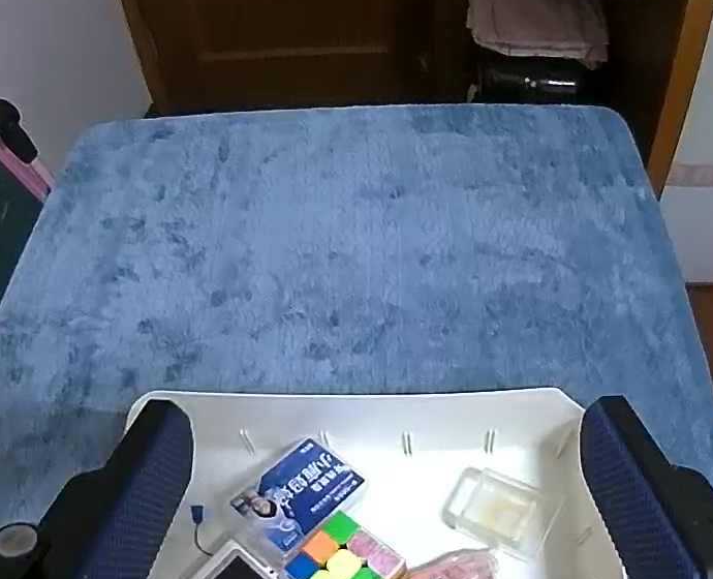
For this photo, is the surface at <541, 438> or the surface at <378, 10> closer to the camera? The surface at <541, 438>.
For this photo, is the surface at <680, 407> or the surface at <167, 173> closer to the camera? The surface at <680, 407>.
What's the depth to the surface at <476, 456>, in centimetres? Approximately 43.6 cm.
